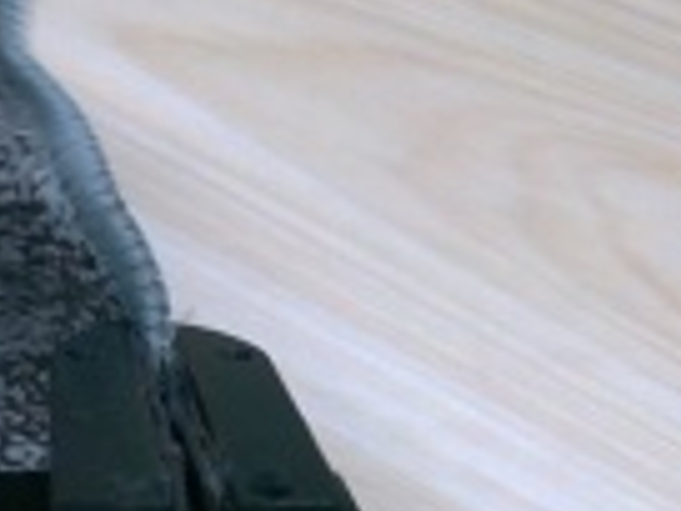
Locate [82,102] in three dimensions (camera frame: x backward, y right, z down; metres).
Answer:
(-0.197, -0.047, -0.028)

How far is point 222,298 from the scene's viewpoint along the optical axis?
18.2 cm

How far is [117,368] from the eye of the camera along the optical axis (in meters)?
0.099

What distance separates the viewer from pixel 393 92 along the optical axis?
0.695 feet

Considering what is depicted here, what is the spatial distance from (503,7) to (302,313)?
0.081 m

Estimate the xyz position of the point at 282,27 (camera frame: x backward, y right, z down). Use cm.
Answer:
(-21.5, -1.2, -4.3)

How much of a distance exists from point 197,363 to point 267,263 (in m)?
0.083

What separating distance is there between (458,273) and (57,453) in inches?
4.68

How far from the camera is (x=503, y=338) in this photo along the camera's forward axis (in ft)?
0.621

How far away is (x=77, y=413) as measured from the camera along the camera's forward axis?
0.089m

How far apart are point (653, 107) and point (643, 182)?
0.018 m

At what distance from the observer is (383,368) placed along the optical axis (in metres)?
0.181

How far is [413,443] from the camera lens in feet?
0.576

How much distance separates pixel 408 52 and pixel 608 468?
0.278ft

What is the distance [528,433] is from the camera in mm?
181

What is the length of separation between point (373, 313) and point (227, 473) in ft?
0.341

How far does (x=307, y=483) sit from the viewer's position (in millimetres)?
83

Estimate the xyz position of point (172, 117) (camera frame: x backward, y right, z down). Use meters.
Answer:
(-0.199, -0.031, -0.025)
